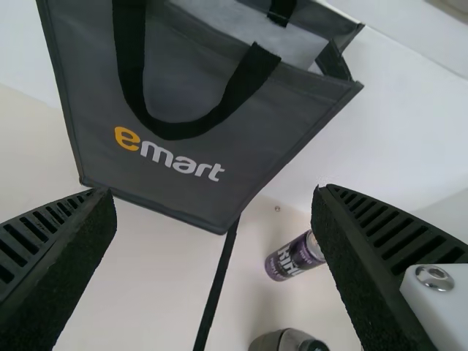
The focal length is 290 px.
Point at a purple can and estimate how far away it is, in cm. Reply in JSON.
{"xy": [301, 255], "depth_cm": 46.3}
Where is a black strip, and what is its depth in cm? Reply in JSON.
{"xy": [213, 297], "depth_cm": 50.7}
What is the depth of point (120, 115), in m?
0.343
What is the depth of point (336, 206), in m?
0.097
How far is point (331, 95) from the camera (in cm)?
26.6
